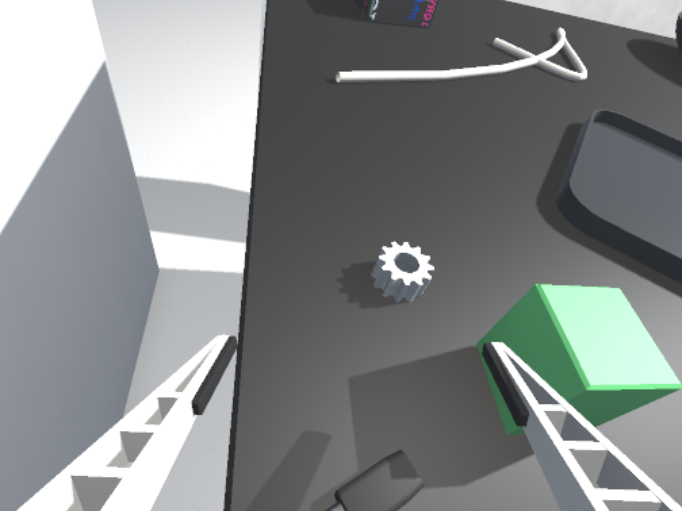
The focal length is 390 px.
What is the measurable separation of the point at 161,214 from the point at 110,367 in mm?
474

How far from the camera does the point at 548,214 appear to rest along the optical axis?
0.749ft

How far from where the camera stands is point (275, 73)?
0.269m

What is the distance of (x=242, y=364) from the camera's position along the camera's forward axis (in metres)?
0.133

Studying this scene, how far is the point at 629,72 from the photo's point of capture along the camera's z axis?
0.426m

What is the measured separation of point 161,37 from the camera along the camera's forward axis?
1538mm

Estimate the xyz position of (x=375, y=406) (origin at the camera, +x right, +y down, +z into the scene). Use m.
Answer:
(0.012, 0.052, 0.133)

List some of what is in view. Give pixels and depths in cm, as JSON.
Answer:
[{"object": "block", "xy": [583, 352], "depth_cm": 11.2}, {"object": "gear", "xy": [401, 280], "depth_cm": 15.8}, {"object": "tray", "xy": [674, 211], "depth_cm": 25.3}, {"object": "plug", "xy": [371, 498], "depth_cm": 10.8}]

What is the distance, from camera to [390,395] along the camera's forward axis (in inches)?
5.37

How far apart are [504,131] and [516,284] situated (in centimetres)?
14.3

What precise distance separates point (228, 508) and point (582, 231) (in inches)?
8.68

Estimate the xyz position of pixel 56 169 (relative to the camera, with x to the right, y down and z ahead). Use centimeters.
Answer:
(-29.5, -8.7, 41.1)

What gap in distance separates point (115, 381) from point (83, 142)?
366mm

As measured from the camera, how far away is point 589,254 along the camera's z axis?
212 millimetres

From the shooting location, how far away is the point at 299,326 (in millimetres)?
147
